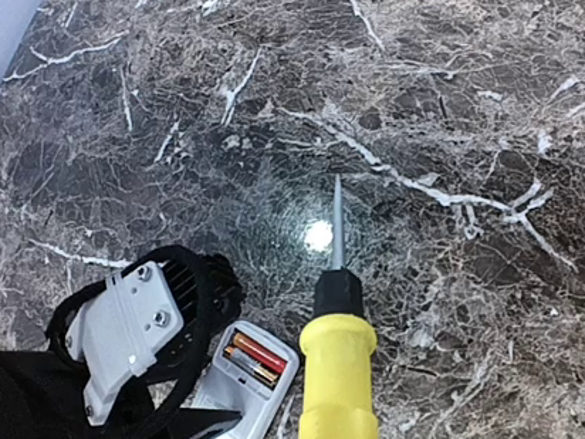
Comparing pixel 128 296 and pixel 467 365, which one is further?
pixel 467 365

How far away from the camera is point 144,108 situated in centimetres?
43.1

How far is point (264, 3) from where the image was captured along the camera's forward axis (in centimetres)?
39.4

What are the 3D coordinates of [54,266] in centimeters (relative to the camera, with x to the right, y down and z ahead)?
(-23.6, 4.5, 44.2)

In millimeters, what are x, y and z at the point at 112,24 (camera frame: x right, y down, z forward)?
(-208, -220, 502)

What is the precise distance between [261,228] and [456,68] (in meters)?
0.170

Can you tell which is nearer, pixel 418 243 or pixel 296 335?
pixel 418 243

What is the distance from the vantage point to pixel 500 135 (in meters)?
0.274

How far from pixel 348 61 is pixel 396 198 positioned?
0.367ft

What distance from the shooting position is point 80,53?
521 mm

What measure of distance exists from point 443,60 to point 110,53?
36.1cm

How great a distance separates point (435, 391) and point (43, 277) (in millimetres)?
386

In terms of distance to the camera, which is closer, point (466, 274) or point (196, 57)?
point (466, 274)

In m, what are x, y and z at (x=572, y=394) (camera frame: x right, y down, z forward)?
(0.149, 0.094, 0.219)

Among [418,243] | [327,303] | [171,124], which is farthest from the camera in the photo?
[171,124]

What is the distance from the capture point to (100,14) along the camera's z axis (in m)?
0.526

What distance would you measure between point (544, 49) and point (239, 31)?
24.9cm

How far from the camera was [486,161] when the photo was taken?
27.4 cm

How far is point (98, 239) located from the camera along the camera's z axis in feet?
1.368

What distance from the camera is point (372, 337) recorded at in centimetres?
11.5

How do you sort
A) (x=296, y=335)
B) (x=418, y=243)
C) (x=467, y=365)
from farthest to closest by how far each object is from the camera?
1. (x=296, y=335)
2. (x=418, y=243)
3. (x=467, y=365)

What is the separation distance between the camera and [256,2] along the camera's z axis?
1.309ft

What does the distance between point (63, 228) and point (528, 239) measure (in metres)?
0.411
